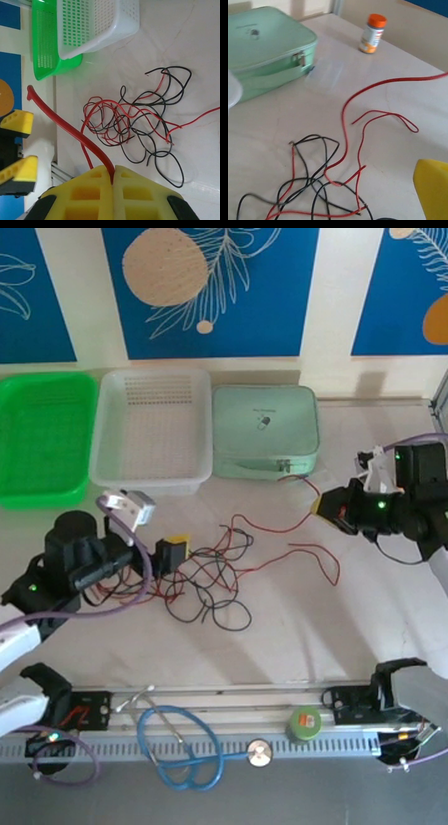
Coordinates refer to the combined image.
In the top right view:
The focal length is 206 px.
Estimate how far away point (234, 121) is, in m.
0.39
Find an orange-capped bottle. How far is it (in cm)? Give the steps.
Pixel: (373, 33)
Opposite edges: (366, 52), (379, 14)
Apparent size = sqrt((379 - 366)^2 + (52 - 14)^2) = 40 px
Actual size ≈ 11.3 cm
Depth = focal length * actual size / apparent size = 206 * 11.3 / 40 = 58.2 cm
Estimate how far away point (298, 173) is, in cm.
33.2
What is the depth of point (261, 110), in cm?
41.6
